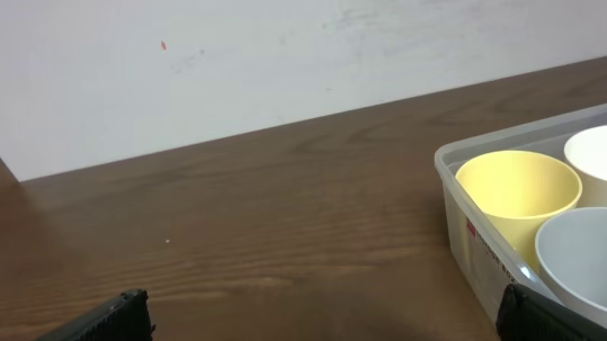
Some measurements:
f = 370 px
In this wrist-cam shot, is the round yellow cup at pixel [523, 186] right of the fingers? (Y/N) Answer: Y
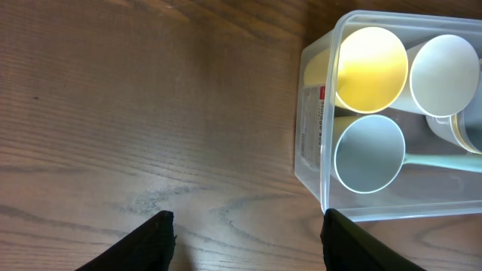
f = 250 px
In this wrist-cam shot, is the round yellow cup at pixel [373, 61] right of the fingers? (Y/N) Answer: Y
